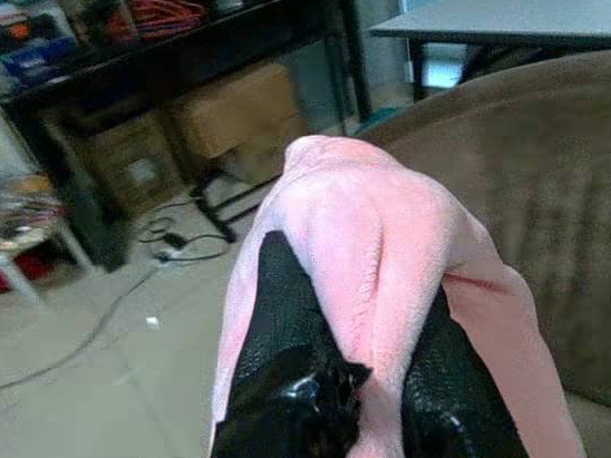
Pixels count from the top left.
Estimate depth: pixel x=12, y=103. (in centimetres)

Around 133.5 cm.

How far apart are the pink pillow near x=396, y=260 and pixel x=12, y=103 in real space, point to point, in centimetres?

Around 159.3 cm.

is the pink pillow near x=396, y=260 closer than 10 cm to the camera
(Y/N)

Y.

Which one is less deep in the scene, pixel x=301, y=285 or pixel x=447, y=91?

Pixel x=301, y=285.

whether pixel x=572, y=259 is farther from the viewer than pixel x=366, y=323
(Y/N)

Y.

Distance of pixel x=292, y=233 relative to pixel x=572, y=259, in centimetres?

Around 51.6 cm.

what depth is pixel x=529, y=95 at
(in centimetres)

Around 51.5 cm.

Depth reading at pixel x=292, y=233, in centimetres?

Around 7.7 cm.

